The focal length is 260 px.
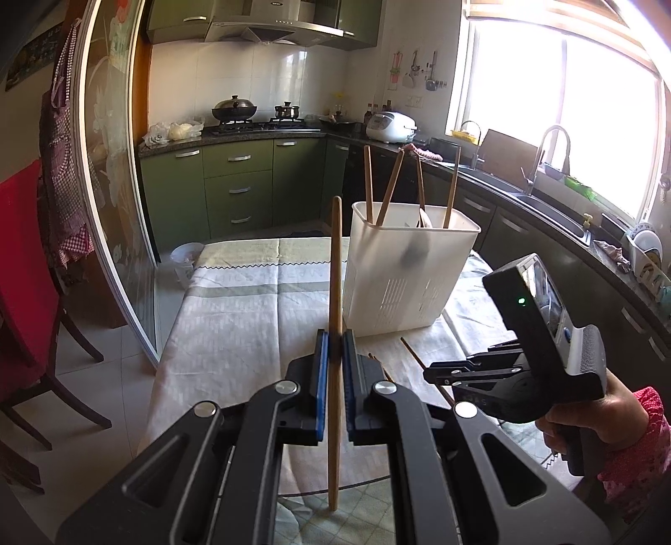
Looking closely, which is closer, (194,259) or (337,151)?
(194,259)

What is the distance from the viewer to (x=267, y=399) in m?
0.074

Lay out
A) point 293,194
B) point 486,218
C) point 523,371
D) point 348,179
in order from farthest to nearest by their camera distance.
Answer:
point 293,194 → point 348,179 → point 486,218 → point 523,371

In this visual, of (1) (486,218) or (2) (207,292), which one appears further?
(1) (486,218)

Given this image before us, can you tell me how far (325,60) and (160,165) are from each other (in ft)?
5.524

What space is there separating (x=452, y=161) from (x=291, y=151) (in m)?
1.043

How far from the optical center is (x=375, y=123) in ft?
4.775

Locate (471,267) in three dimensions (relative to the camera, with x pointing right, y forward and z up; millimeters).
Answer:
(296, 497, 15)

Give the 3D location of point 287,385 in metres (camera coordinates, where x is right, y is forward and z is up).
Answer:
(-0.016, 0.082, -0.038)

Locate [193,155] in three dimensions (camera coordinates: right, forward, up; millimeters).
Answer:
(-842, 1268, 717)

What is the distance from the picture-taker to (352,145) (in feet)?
4.765

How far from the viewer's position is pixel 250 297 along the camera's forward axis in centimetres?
36.4

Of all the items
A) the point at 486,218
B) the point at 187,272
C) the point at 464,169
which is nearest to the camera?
the point at 486,218

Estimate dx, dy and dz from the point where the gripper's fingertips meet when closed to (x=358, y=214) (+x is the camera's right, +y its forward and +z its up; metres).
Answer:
(0.024, 0.114, 0.093)

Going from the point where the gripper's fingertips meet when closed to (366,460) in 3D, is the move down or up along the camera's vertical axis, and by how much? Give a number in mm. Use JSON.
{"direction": "down", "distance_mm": 141}

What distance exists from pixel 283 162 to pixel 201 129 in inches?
25.78

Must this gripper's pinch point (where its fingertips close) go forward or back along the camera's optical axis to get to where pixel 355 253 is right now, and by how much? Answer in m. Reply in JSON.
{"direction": "forward", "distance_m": 0.136}

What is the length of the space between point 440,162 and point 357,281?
118.8 cm

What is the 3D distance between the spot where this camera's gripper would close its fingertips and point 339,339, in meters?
0.006

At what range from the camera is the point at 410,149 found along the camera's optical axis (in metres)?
1.111

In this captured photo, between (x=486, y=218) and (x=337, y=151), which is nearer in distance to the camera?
(x=486, y=218)

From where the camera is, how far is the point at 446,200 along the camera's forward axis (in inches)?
40.39

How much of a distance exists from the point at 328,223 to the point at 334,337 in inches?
75.99

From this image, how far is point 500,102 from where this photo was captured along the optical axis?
1.105m

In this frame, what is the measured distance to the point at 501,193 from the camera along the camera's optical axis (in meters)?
0.828

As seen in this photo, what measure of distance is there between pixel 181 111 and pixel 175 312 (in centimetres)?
148.9

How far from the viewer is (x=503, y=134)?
43.85 inches
